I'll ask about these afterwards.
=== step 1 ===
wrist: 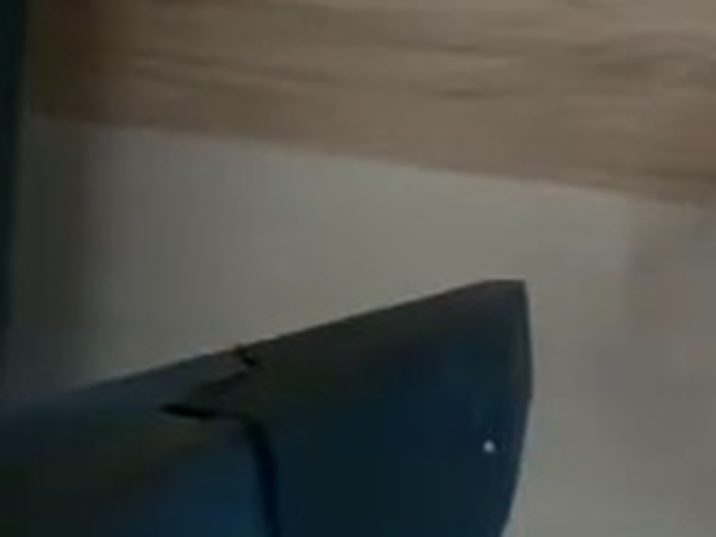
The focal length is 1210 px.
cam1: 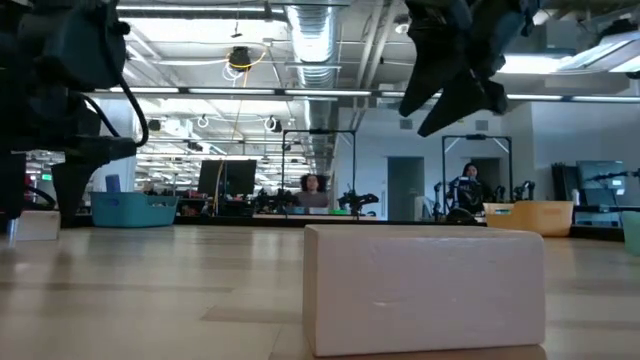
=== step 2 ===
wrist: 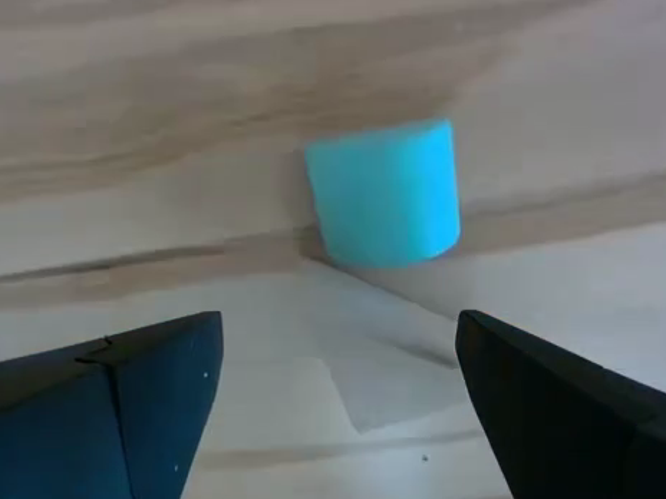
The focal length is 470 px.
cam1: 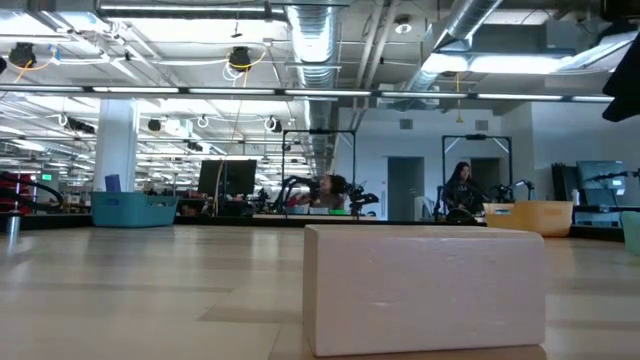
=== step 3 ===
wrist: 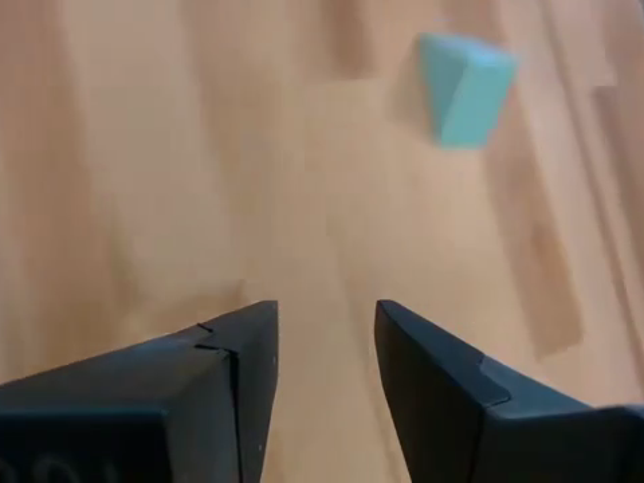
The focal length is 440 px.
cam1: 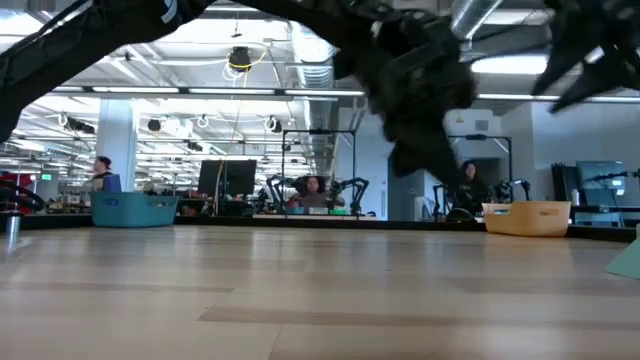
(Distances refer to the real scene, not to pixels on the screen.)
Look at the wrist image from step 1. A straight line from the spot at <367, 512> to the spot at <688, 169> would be 6 cm long.
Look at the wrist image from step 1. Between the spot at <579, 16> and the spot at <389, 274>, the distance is 4 cm.
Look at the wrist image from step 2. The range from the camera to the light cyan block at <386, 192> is 11 cm.
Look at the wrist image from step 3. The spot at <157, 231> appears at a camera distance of 15 cm.
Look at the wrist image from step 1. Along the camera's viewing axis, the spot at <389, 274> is 14 cm out.
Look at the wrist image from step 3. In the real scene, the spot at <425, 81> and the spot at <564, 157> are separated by 10 cm, point to point.
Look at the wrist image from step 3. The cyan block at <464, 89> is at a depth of 21 cm.
